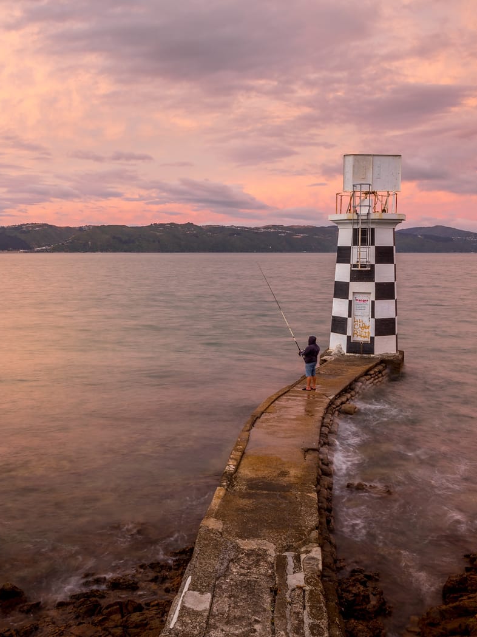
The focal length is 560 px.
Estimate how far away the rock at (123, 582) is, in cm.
733.2
